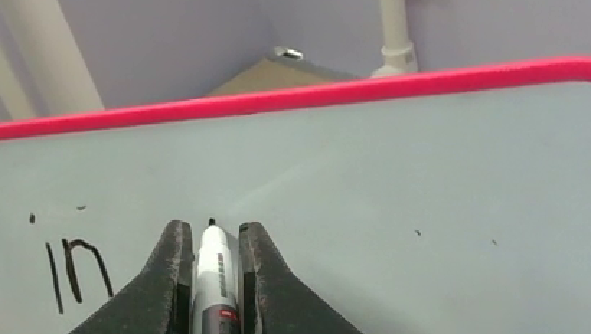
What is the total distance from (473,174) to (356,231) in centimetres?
3.9

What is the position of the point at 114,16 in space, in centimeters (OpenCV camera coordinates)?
(-21.5, -17.8, 72.2)

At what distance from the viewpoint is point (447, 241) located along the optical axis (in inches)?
7.62

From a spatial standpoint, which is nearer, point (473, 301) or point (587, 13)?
point (473, 301)

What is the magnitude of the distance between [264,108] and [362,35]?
565 millimetres

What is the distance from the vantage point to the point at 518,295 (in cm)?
19.0

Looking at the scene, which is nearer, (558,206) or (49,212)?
(558,206)

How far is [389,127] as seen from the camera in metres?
0.190

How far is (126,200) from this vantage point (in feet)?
0.717

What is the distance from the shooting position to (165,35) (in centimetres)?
77.6

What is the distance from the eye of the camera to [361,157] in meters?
0.195

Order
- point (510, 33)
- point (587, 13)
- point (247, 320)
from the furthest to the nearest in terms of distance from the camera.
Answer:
1. point (510, 33)
2. point (587, 13)
3. point (247, 320)

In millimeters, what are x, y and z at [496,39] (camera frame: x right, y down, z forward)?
(185, -119, 608)

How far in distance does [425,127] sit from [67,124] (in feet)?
0.404

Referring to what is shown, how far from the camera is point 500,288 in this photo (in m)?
0.191

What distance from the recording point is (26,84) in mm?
655

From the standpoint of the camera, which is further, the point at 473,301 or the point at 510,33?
the point at 510,33

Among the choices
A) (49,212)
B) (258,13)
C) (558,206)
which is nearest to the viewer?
(558,206)

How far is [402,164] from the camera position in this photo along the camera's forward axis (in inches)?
7.54

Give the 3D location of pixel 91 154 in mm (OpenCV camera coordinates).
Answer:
(-74, -4, 219)

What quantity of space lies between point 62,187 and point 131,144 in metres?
0.036

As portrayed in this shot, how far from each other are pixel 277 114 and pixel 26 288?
5.17 inches
